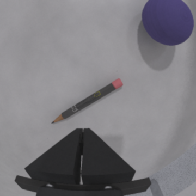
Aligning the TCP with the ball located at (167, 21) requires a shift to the right.
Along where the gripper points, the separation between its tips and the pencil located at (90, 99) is 4.7 cm.
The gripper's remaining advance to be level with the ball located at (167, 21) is 0.6 cm.
